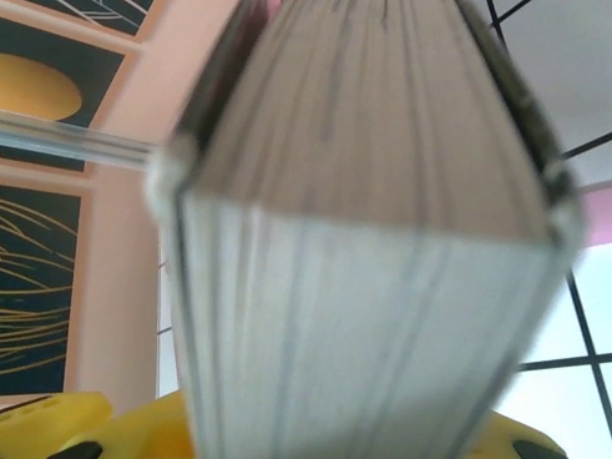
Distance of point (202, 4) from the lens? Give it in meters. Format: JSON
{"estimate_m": 0.566}
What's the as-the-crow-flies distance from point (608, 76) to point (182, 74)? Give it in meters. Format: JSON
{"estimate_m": 0.568}
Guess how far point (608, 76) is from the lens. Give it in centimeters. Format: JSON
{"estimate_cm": 24.3}
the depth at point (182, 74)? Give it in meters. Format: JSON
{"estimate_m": 0.685}
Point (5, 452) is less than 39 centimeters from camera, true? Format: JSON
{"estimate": true}
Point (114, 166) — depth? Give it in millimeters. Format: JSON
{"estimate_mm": 851}
